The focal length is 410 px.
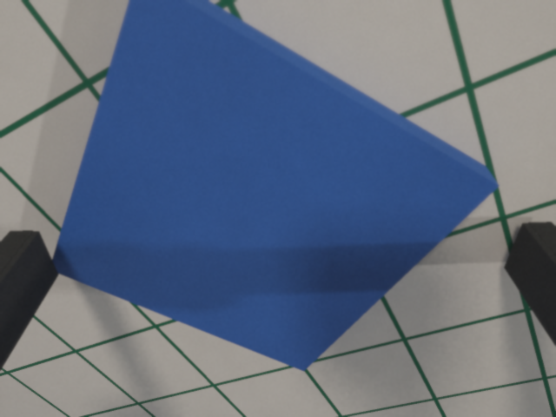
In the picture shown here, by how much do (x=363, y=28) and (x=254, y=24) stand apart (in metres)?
0.019

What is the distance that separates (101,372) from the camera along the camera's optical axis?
0.135 meters

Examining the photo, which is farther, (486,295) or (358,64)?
(486,295)

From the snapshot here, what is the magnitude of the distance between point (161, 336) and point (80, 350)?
29mm

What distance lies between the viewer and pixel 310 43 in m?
0.071

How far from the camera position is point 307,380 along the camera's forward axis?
0.129 m

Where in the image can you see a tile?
(252, 186)

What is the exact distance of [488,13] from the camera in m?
0.067

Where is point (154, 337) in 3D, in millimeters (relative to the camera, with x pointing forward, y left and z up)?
(122, 37, -38)

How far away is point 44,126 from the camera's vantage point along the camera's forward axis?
0.276 ft

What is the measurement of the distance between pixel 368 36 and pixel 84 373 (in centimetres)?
13.3

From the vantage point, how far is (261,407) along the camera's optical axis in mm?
140

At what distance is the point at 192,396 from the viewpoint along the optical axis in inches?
5.47

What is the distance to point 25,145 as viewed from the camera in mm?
87

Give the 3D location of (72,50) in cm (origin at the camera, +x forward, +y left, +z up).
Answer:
(7.5, 3.8, 2.9)

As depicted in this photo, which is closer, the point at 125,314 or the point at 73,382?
the point at 125,314

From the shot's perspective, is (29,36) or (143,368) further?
(143,368)
